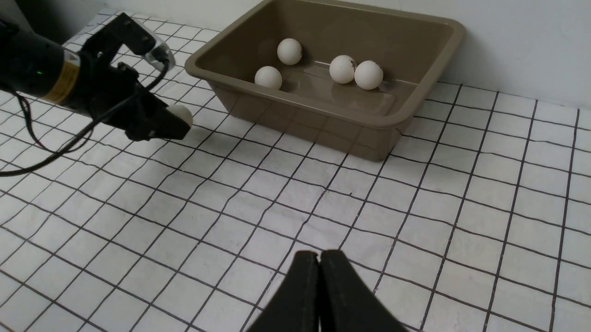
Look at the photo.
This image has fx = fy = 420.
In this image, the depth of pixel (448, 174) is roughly 48.9 cm.
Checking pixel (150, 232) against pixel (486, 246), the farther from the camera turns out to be pixel (150, 232).
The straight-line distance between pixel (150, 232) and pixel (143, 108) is 14.2 cm.
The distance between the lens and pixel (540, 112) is 54.2 cm.
